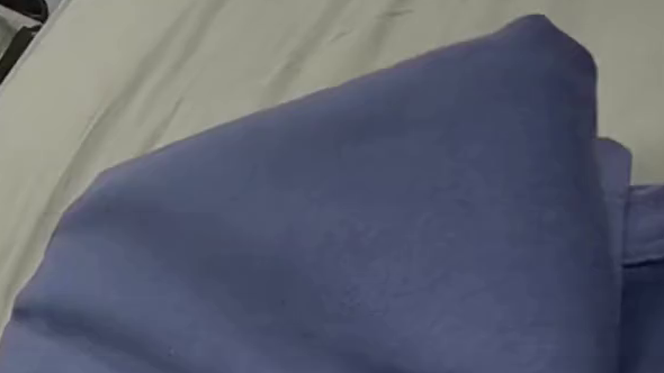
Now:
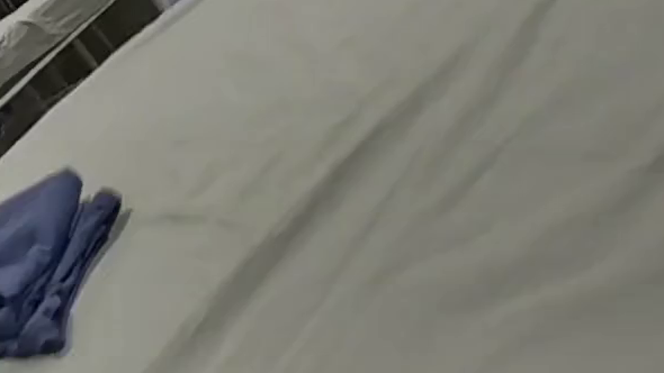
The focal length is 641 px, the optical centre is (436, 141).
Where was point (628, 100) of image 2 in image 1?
[283, 14]
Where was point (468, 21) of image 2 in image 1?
out of view
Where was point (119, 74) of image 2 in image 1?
out of view
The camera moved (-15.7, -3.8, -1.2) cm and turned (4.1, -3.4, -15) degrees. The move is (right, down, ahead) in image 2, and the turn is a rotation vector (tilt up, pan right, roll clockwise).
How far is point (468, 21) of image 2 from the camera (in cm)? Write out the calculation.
Same point in image 1: out of view, so can't triangulate
Depth by eye ~ 52.6 cm
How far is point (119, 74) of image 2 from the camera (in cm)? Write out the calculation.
Same point in image 1: out of view, so can't triangulate
Depth by eye ~ 93.0 cm
